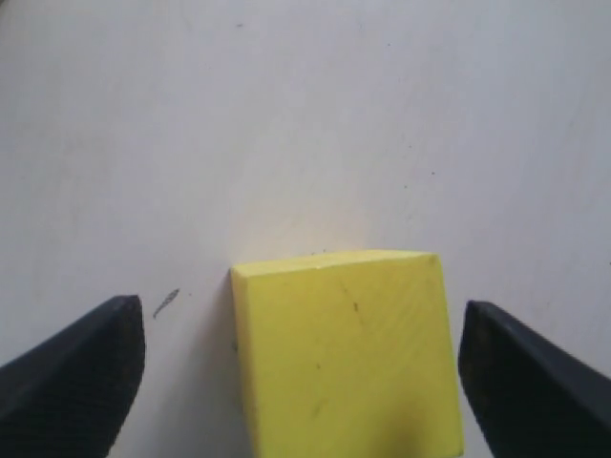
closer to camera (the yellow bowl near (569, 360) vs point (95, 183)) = Can't see any yellow bowl.
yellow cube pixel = (344, 354)
